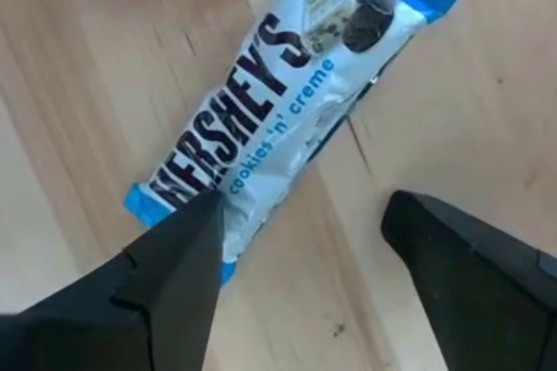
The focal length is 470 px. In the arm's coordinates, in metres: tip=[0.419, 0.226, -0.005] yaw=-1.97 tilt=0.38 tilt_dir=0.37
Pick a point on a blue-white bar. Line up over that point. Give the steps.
Blue-white bar: pixel (279, 98)
Spot straight below the gripper: (328, 217)
Error right in the image: about -0.005 m
Error up in the image: about 0.028 m
Image right, in the arm's axes = (cos(yaw), sin(yaw)) = (cos(-1.97), sin(-1.97)) = (-0.389, -0.921)
Image up, in the arm's axes = (-sin(yaw), cos(yaw)) = (0.921, -0.389)
Move = error right * image right + error up * image up = -0.005 * (-0.389, -0.921) + 0.028 * (0.921, -0.389) = (0.028, -0.006) m
Target = tip + move = (0.419, 0.226) + (0.028, -0.006) = (0.447, 0.220) m
Distance to move = sqrt(0.028^2 + (-0.006)^2) = 0.029 m
Lined up to begin with (within 0.02 m)? 0.029 >= 0.02, so no
